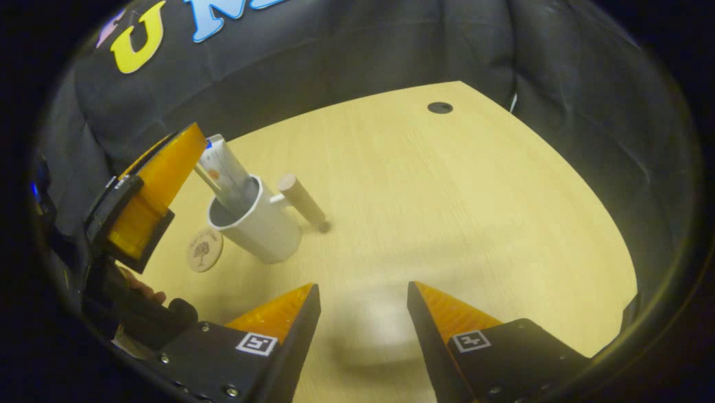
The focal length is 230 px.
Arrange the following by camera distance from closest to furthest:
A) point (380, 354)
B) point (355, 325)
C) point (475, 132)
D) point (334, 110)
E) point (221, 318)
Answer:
point (380, 354), point (355, 325), point (221, 318), point (475, 132), point (334, 110)

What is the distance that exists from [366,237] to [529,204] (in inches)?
8.47

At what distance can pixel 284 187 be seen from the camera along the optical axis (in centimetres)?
18.9

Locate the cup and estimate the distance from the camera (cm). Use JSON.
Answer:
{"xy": [256, 224], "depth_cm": 19.1}

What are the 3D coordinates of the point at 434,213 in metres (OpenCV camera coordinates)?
(0.091, 0.017, 0.250)

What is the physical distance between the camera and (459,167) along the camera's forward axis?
0.282 m

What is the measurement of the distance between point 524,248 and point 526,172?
132 mm

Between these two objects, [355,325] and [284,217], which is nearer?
[355,325]

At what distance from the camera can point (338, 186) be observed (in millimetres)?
313

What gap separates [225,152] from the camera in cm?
17.8

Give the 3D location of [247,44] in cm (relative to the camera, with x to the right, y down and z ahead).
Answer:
(-27.3, -42.1, 34.3)

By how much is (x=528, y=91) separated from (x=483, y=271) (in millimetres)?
557

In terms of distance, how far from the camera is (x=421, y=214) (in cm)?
25.3

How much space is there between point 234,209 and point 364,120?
0.314m

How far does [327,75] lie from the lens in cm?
44.1

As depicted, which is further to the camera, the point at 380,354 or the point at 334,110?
the point at 334,110

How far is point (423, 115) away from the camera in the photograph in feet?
1.254

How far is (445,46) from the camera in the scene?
0.380m
